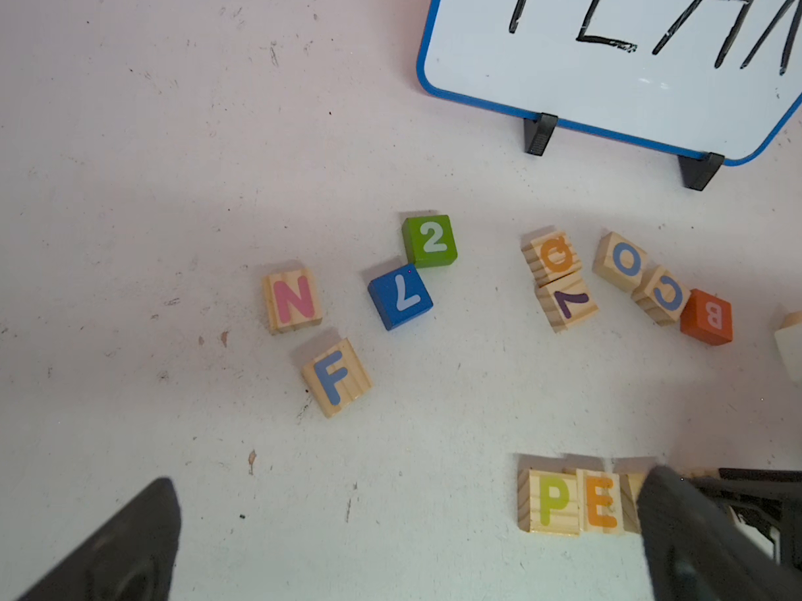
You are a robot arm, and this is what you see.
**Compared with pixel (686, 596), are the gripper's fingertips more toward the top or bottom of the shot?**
top

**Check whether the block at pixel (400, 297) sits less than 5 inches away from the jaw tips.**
no

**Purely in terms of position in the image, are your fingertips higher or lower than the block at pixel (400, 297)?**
lower

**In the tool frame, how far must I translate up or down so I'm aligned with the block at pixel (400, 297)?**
2.1 inches down

